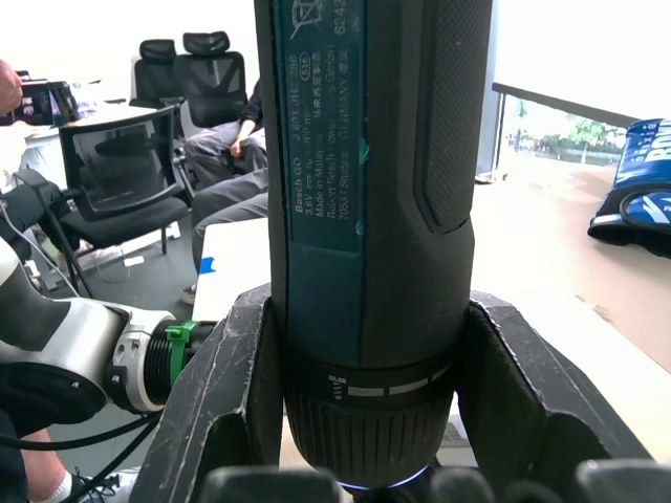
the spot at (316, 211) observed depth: 6.5 cm.
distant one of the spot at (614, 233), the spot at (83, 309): The spot at (614, 233).
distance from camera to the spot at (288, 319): 7.6 cm.
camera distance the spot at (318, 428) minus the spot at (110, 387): -19.0 cm.
